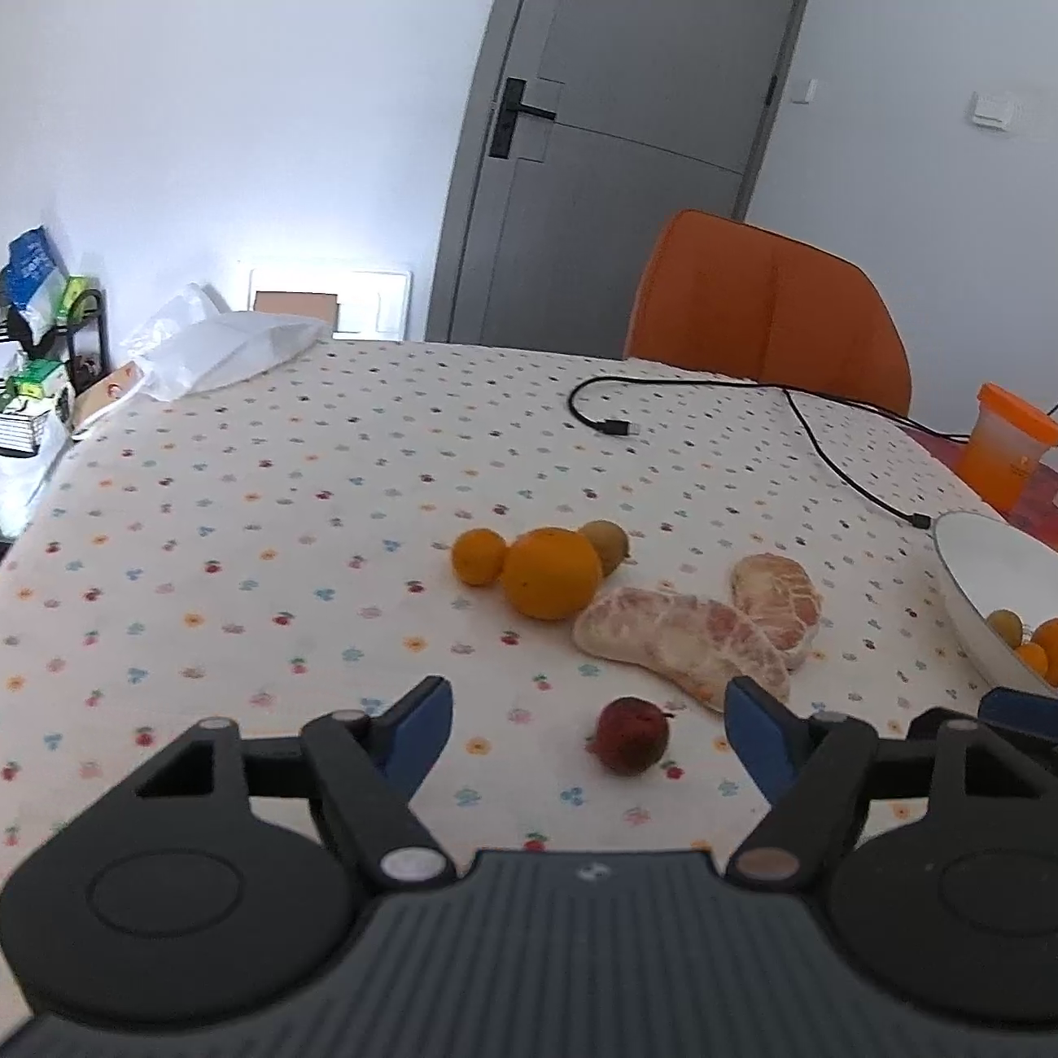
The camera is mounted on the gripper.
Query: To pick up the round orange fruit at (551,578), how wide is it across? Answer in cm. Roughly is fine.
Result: 4
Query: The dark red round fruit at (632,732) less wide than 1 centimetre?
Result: no
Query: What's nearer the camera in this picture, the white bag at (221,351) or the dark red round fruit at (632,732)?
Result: dark red round fruit
